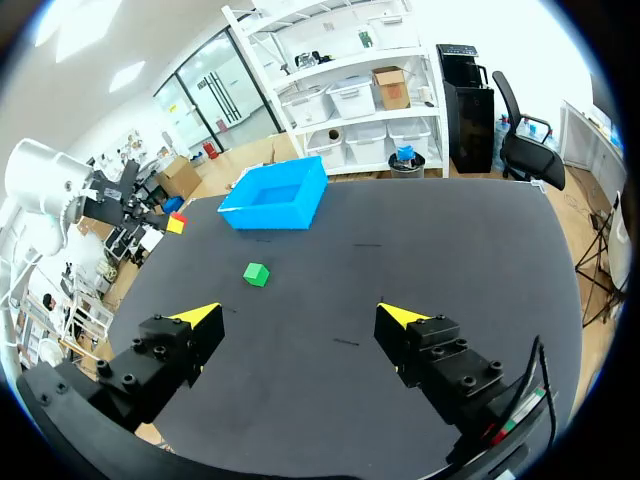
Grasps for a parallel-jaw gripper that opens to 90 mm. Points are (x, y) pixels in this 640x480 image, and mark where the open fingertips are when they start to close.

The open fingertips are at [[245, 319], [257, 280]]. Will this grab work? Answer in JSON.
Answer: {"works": false, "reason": "finger_hits_object"}

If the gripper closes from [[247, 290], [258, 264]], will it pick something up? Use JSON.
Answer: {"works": true}

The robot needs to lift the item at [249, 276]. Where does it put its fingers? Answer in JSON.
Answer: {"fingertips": [[251, 295], [266, 260]]}

